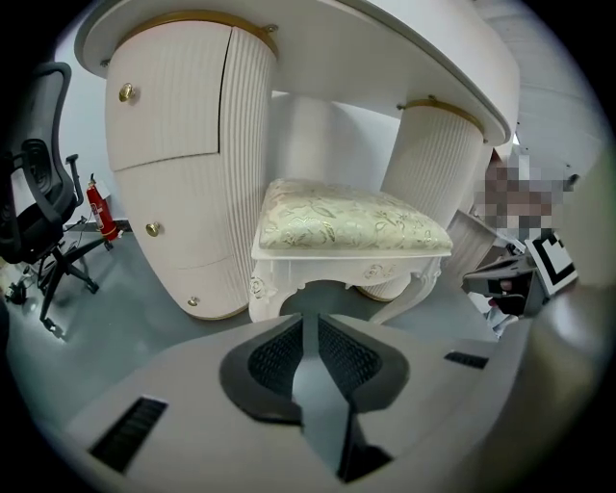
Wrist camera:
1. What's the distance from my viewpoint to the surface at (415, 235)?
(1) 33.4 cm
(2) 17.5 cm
2
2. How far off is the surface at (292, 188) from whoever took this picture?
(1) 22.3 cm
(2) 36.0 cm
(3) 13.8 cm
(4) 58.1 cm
1
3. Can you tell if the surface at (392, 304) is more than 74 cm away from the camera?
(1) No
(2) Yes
1
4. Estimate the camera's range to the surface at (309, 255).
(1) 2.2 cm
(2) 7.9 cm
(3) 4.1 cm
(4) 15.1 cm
4
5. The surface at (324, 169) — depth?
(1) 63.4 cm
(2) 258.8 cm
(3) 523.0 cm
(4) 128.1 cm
1
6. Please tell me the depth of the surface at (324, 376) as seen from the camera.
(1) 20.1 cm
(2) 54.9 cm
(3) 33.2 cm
3
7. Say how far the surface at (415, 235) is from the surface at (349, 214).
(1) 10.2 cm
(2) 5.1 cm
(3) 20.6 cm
1
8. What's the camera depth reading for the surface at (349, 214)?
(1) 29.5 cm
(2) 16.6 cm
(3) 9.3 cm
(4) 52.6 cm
2
